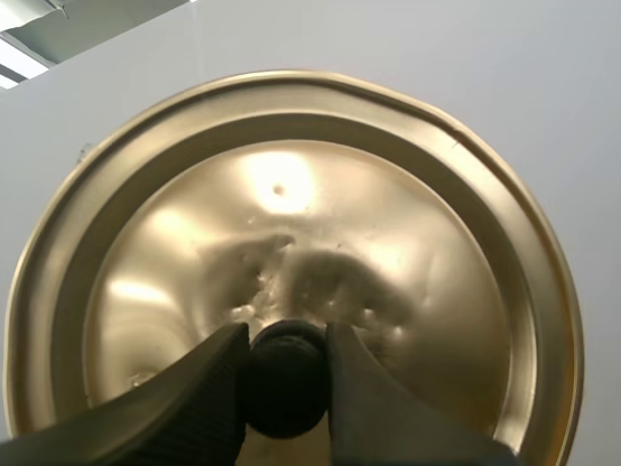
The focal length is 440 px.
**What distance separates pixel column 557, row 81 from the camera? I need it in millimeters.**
296 millimeters.

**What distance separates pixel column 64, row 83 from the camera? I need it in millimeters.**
318 millimeters.

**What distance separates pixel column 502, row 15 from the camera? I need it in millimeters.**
300 millimeters.

